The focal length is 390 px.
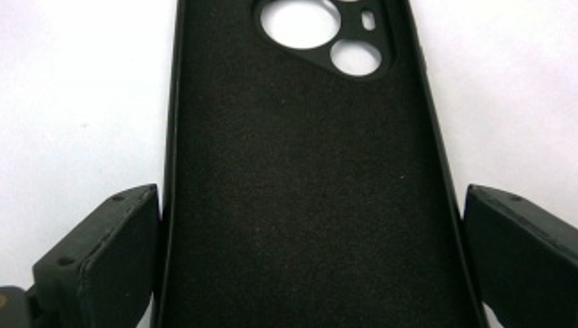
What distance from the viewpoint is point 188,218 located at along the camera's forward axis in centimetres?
9.9

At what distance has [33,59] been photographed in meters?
0.145

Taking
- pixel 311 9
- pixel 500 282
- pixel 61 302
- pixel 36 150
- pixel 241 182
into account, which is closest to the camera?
pixel 61 302

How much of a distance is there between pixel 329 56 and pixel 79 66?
9.3cm

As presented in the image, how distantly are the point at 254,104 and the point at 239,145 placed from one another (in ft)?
0.055

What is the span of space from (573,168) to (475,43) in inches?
2.15

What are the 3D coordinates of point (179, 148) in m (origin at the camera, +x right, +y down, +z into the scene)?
(-0.032, -0.004, 0.113)

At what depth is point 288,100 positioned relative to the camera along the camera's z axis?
0.124 m

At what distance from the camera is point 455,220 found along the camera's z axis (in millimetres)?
98

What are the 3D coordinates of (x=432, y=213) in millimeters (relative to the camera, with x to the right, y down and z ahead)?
(37, 13, 100)

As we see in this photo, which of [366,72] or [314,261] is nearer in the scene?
[314,261]

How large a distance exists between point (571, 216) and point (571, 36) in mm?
73

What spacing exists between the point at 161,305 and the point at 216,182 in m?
0.035

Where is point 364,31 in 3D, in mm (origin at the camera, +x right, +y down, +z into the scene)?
(27, -48, 143)

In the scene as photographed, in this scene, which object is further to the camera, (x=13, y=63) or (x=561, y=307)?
(x=13, y=63)

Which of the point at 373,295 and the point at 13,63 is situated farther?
the point at 13,63

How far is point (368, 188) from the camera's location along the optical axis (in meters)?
0.106

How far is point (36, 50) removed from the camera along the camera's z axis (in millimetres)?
147

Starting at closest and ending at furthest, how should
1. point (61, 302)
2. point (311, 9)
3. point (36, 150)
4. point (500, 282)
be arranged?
point (61, 302)
point (500, 282)
point (36, 150)
point (311, 9)

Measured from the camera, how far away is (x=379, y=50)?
0.139 meters

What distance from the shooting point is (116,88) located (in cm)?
14.1

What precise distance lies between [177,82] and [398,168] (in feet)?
0.246

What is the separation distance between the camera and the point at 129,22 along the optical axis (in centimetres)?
15.3
